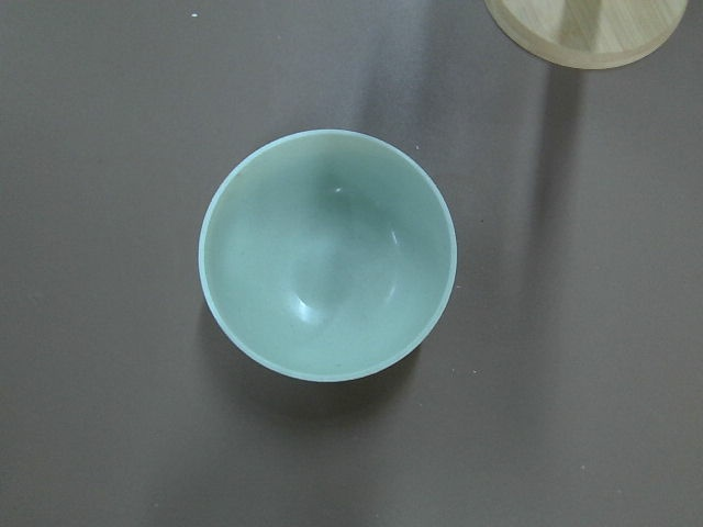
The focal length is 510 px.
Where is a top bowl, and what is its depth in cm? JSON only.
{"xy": [327, 247], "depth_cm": 31.9}
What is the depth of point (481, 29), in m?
0.357
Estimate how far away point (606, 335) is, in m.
0.315
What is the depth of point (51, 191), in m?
0.328
